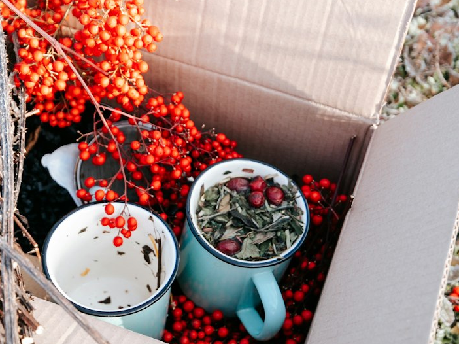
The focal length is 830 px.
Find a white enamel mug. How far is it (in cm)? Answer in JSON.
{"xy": [115, 267], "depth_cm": 58.2}
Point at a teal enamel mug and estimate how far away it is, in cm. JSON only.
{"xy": [229, 270], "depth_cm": 51.9}
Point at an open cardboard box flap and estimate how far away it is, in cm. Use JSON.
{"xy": [239, 21], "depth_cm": 55.0}
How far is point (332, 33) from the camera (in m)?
0.54
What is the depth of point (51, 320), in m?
0.44
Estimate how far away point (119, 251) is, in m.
0.57
